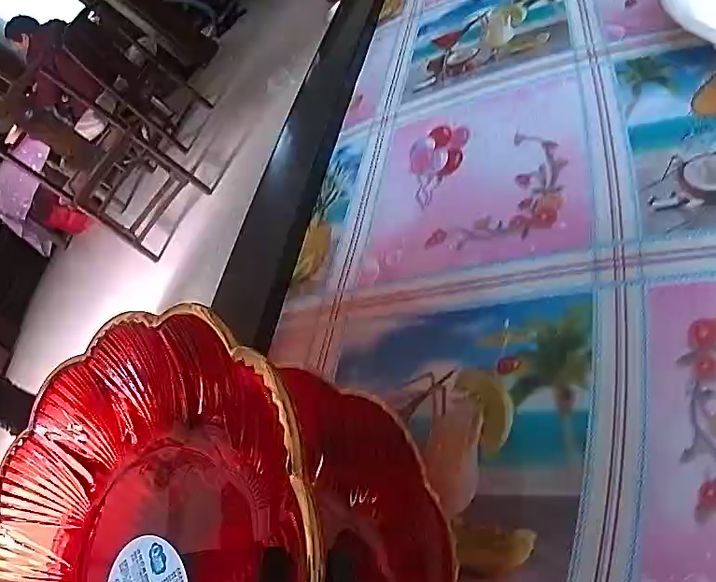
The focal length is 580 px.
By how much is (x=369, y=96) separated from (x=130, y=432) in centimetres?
29.9

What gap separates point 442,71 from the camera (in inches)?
14.13

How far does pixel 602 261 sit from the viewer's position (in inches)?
8.32

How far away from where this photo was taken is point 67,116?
2.354m

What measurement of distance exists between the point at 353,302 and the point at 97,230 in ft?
11.290

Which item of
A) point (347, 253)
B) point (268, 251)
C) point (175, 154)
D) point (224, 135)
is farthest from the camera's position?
point (175, 154)

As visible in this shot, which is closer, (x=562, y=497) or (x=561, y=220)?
(x=562, y=497)

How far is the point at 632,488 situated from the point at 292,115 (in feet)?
1.258

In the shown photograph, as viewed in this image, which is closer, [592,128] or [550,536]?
[550,536]

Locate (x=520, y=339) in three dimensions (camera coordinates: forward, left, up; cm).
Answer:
(21.4, -6.2, -1.7)

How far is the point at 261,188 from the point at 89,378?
0.248 metres

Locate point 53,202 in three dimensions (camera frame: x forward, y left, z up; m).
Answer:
(3.402, 1.964, 0.670)

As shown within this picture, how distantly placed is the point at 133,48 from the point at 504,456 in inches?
135.56

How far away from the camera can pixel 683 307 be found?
0.592ft

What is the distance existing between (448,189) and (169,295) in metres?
2.032

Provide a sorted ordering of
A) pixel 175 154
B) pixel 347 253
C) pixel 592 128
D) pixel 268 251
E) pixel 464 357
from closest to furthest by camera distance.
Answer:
pixel 464 357 < pixel 592 128 < pixel 347 253 < pixel 268 251 < pixel 175 154

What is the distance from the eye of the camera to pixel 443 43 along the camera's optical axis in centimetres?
38.2

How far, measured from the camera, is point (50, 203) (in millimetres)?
3398

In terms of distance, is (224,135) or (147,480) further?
(224,135)

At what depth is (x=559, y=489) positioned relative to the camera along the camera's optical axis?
17.1 centimetres

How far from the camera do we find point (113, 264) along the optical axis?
2.780 meters

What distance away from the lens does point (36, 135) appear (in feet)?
6.474

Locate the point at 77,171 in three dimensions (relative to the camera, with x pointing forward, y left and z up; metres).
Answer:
(2.233, 1.173, 0.563)
